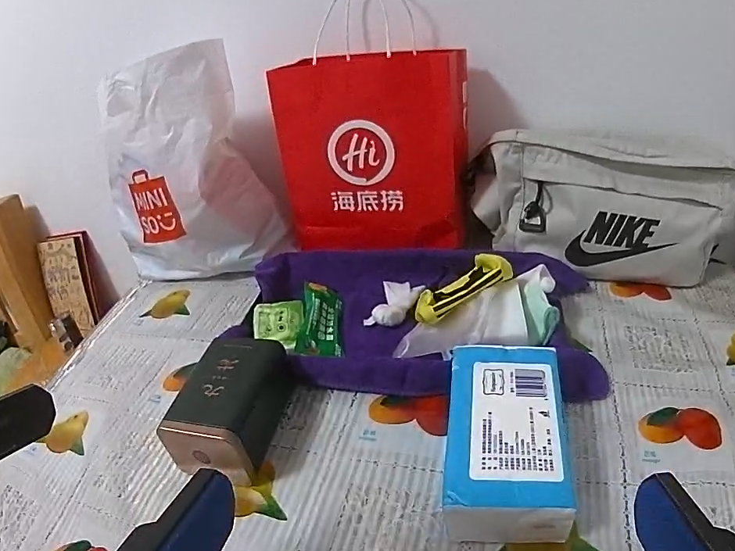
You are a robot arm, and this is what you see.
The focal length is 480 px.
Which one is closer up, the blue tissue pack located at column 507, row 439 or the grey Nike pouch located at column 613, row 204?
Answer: blue tissue pack
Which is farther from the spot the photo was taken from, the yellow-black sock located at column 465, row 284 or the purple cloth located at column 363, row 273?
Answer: purple cloth
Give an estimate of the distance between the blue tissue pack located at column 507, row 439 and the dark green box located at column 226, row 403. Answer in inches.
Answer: 8.8
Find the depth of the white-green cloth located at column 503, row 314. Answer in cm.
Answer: 45.9
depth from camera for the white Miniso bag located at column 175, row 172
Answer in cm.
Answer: 50.4
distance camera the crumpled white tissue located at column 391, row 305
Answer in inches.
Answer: 20.6
